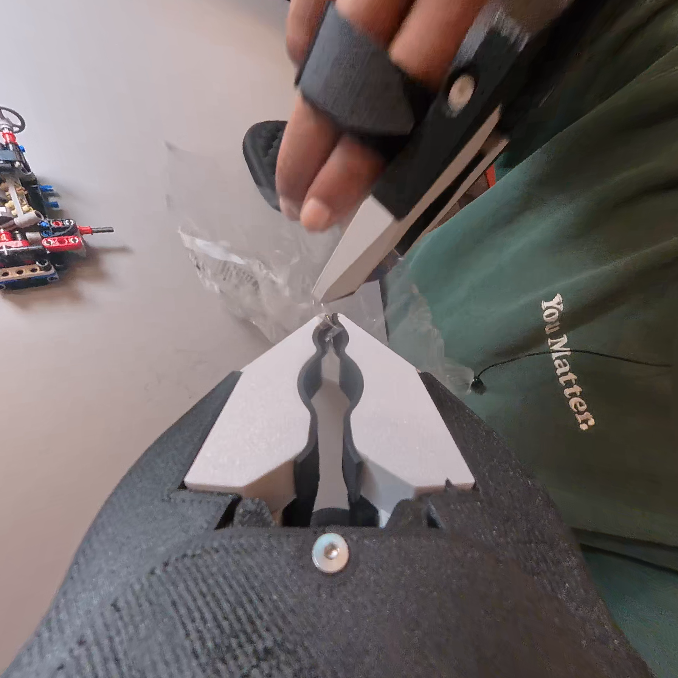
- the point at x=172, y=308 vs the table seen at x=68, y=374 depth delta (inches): 2.0
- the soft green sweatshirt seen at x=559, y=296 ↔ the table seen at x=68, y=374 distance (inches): 16.4
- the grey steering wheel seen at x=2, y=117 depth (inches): 8.7
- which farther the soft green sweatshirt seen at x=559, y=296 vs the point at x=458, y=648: soft green sweatshirt seen at x=559, y=296
